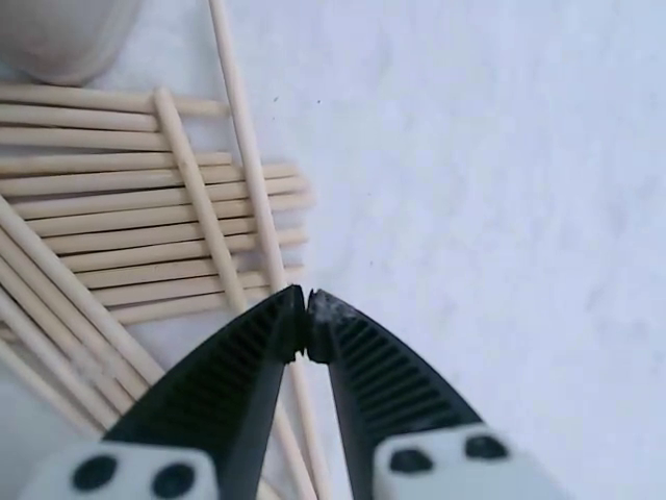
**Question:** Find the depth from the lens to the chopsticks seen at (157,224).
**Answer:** 15.1 cm, roughly.

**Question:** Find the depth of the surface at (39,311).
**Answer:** 14.5 cm, roughly.

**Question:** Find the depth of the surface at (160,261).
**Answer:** 15.2 cm, roughly.

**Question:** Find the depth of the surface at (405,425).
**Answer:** 8.6 cm, roughly.

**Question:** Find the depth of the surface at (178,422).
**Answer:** 8.7 cm, roughly.

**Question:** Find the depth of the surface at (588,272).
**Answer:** 17.2 cm, roughly.

